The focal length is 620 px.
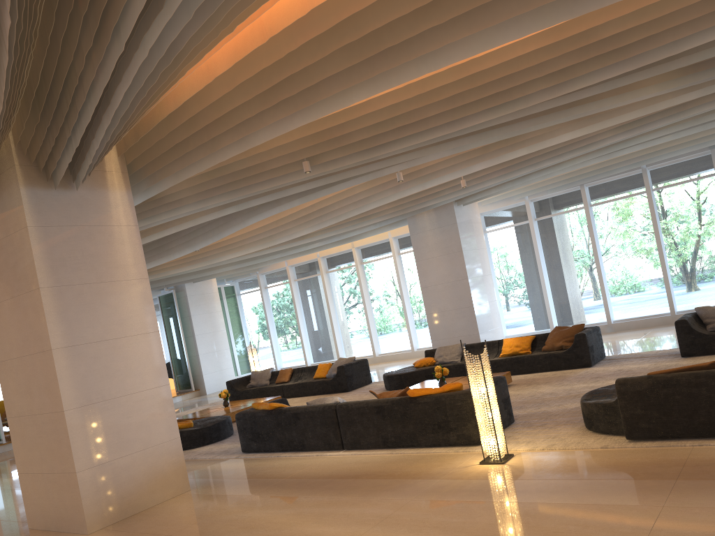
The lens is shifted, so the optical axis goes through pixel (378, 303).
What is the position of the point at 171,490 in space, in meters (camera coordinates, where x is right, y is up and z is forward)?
(-2.33, -2.11, 6.96)

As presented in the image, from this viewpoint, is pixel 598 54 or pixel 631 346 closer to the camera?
pixel 598 54

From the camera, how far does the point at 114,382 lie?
6.63 m

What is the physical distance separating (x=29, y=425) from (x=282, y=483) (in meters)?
2.75

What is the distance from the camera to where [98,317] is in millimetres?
6598

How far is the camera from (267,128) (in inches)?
243

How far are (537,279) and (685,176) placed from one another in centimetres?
401

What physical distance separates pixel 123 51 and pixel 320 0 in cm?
144

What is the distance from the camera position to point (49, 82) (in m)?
4.75

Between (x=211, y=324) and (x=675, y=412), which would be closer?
(x=675, y=412)

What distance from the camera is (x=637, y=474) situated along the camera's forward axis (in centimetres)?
477

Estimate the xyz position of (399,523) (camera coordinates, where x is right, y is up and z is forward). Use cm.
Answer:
(15, -168, 474)

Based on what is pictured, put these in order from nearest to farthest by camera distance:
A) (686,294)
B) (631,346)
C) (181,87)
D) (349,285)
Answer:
(181,87), (631,346), (686,294), (349,285)

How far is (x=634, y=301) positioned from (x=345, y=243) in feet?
24.4

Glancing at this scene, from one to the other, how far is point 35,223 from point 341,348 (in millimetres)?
13474

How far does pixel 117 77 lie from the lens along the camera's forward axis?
14.5ft

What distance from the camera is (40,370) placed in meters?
6.33

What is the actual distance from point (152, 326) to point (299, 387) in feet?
22.5

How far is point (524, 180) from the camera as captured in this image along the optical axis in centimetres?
1222

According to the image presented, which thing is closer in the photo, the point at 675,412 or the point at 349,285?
the point at 675,412

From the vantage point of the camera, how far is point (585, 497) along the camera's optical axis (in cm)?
451

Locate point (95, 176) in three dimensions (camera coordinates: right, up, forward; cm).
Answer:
(-313, 140, 684)

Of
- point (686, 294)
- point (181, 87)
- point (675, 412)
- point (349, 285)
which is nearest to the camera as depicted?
point (675, 412)
